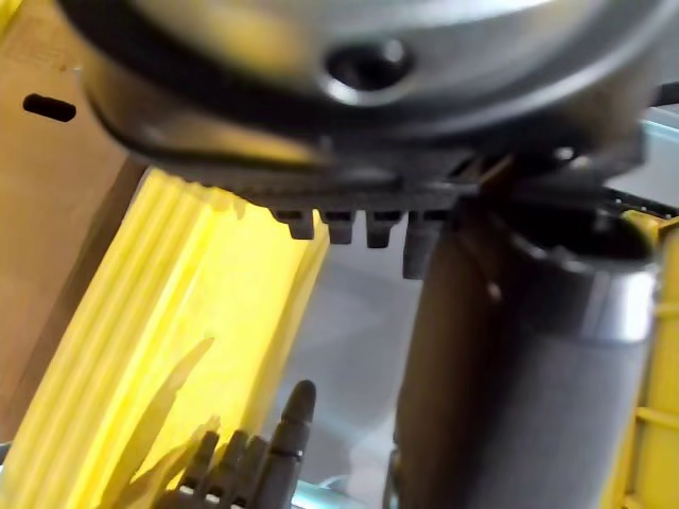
Estimate the distance that separates the point at (290, 112) and the point at (590, 281). [inches] Tell me briefly. The distance of the point at (290, 112) from the point at (590, 281) is about 1.8 inches.
Tell me the distance from the viewpoint to the point at (590, 281). [inches] Tell me briefly. From the viewpoint of this photo, the point at (590, 281) is 1.6 inches away.
What's the 3D distance the point at (454, 153) to the point at (592, 255) in inches? Tell me briefly. The real-world distance between the point at (454, 153) and the point at (592, 255) is approximately 1.0 inches.
